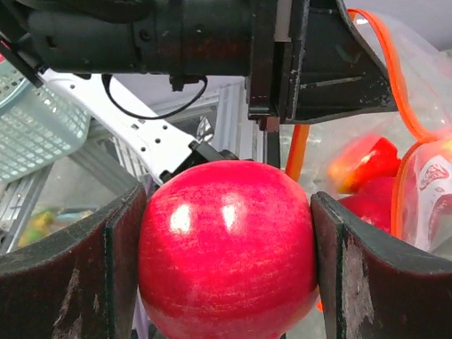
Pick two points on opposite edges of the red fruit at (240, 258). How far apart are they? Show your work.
Physical span ≈ 6.1 cm
Edges: (139, 258), (315, 258)
Span in the image = 315 - 139 = 176 px
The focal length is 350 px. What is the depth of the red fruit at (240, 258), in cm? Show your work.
Depth = focal length * physical span / span in the image = 350 * 6.1 / 176 = 12.1 cm
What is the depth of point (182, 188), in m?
0.126
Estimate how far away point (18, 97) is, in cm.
58.5
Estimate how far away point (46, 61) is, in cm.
17.1
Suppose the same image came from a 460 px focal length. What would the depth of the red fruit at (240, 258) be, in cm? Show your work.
Depth = focal length * physical span / span in the image = 460 * 6.1 / 176 = 15.9 cm
